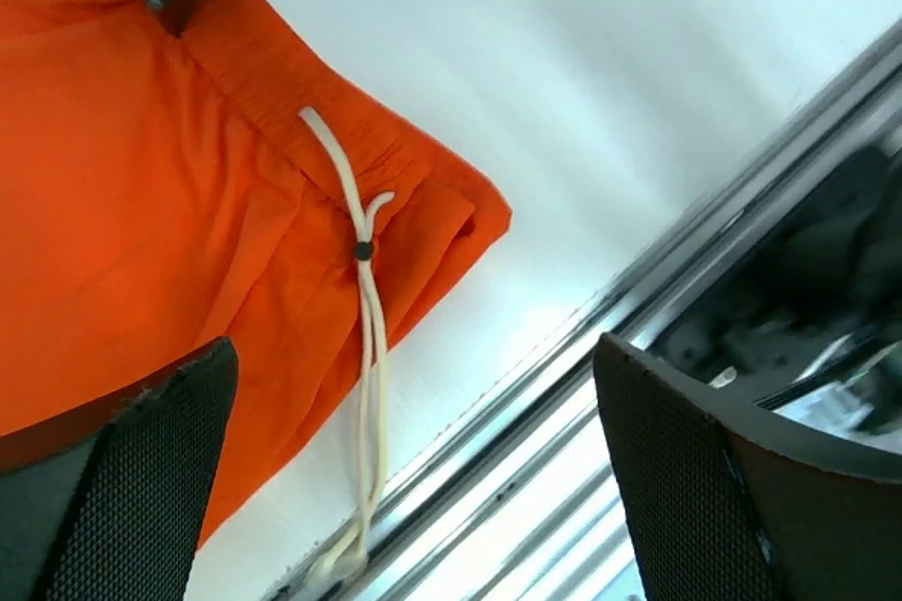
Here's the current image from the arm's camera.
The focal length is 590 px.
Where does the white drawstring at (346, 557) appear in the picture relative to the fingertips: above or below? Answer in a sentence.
In the picture, the white drawstring at (346, 557) is below the fingertips.
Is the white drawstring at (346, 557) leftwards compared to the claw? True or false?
true
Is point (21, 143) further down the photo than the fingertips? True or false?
False.
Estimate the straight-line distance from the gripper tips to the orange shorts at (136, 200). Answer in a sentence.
From the fingertips, the distance to the orange shorts at (136, 200) comes to 20.2 cm.
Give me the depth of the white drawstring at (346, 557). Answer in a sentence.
The distance between the camera and the white drawstring at (346, 557) comes out to 30.8 cm.
